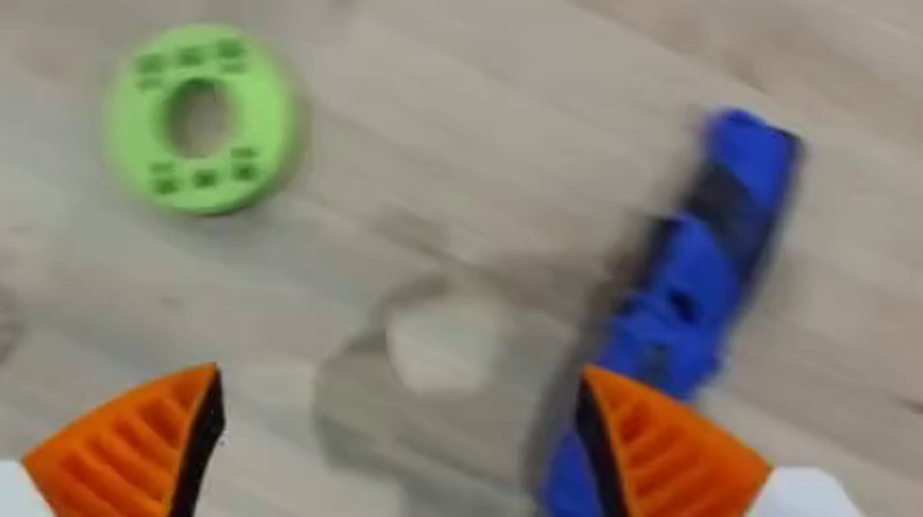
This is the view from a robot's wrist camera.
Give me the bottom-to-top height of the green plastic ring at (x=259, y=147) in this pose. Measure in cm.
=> about 2.1 centimeters
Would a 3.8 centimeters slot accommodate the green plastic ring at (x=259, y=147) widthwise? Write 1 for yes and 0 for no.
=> 0
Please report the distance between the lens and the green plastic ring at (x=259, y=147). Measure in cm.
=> about 37.1 centimeters
